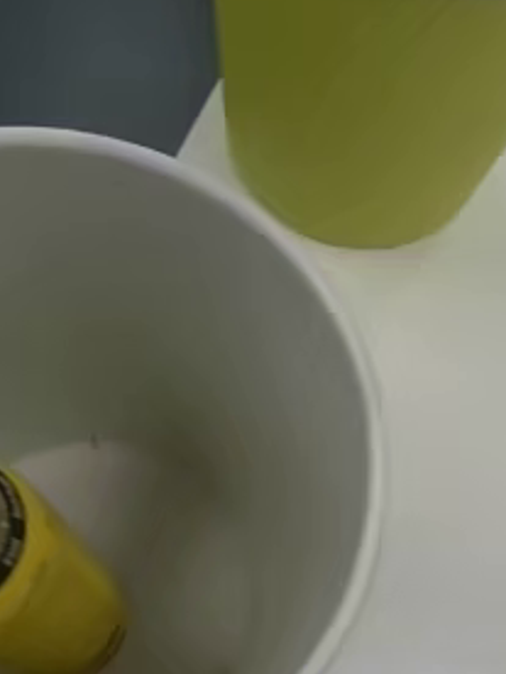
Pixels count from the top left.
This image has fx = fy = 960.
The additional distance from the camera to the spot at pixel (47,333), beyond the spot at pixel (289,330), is 92 millimeters.
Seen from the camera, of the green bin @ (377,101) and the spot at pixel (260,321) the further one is the green bin @ (377,101).
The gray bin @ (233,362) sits 378 millimeters from the camera.
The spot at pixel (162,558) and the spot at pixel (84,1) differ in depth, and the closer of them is the spot at pixel (162,558).
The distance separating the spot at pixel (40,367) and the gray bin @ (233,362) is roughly 106 millimeters.
